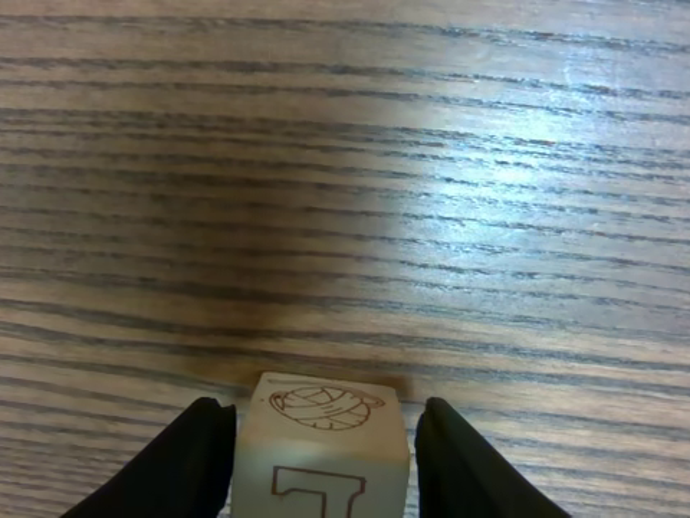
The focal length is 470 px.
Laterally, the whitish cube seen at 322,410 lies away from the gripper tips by 0.004 metres to the right.
